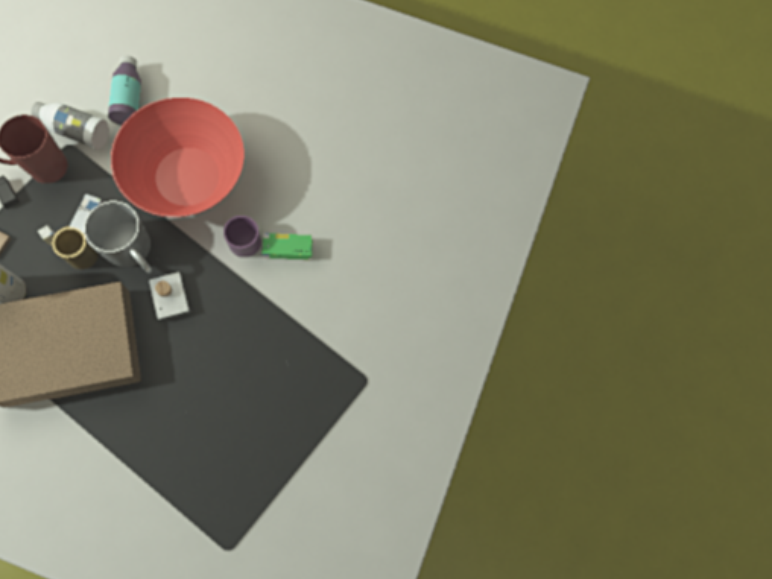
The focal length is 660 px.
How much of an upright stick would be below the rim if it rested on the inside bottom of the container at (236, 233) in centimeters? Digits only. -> 4
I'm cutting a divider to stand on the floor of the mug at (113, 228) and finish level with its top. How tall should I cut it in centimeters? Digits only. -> 7
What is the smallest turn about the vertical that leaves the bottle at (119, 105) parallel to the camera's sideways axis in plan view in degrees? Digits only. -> 90
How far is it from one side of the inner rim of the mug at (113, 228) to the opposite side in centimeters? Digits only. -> 8
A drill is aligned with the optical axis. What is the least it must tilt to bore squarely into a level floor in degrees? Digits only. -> 19
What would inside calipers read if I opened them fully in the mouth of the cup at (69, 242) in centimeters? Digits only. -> 5
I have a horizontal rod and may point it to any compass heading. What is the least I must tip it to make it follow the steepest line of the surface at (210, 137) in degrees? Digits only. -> 50
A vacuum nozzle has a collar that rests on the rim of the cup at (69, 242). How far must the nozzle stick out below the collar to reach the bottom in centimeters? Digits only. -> 5
